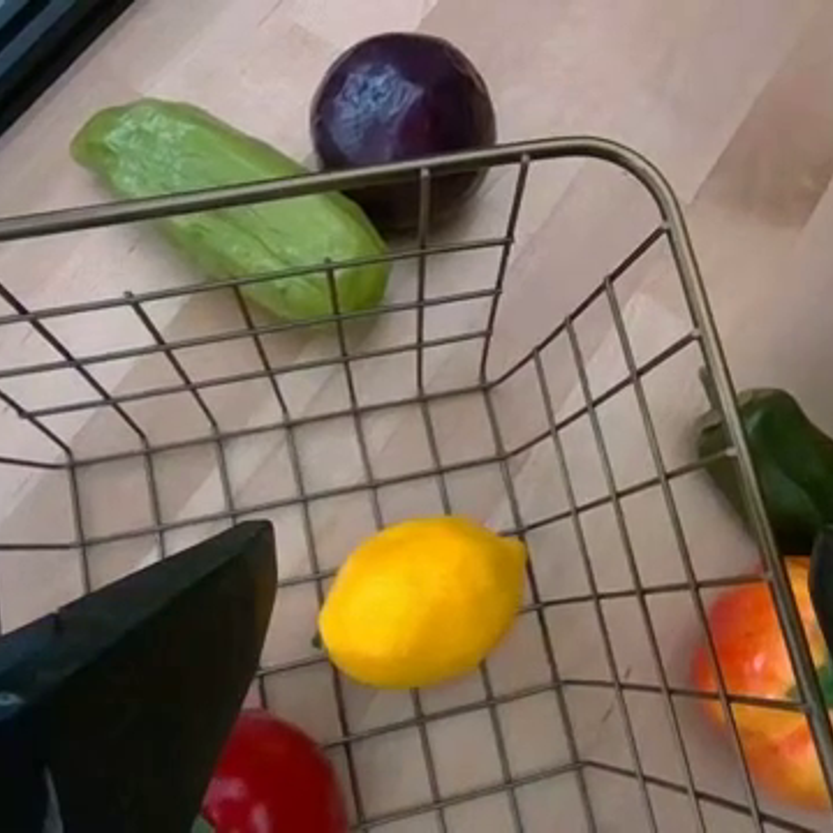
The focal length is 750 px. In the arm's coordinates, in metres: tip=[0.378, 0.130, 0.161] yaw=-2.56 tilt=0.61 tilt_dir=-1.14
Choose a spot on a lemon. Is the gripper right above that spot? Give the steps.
Lemon: pixel (419, 605)
Going straight down, the gripper lands at: (473, 589)
Gap right in the picture ~ -0.017 m
Gap up in the picture ~ -0.004 m
Picture right, in the arm's axes = (cos(yaw), sin(yaw)) = (cos(-2.56), sin(-2.56)) = (-0.836, -0.549)
Picture up, in the arm's axes = (-sin(yaw), cos(yaw)) = (0.549, -0.836)
Move = gap right * picture right + gap up * picture up = -0.017 * (-0.836, -0.549) + (-0.004) * (0.549, -0.836) = (0.012, 0.013) m
Target = tip + move = (0.378, 0.130) + (0.012, 0.013) = (0.390, 0.143) m
Distance to move = sqrt(0.012**2 + 0.013**2) = 0.018 m
Lined up (within 0.02 m)? 0.018 < 0.02, so yes
